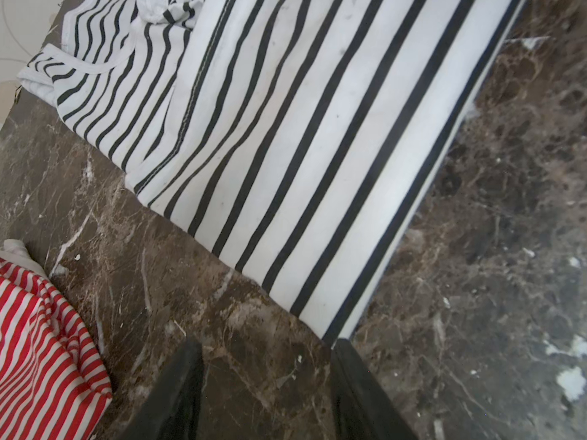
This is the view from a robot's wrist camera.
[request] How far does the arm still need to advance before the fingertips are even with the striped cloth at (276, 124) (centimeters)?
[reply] Still 10.1 centimeters.
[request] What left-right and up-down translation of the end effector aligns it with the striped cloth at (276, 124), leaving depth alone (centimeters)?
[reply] Go 0.8 centimeters to the right and 4.8 centimeters up.
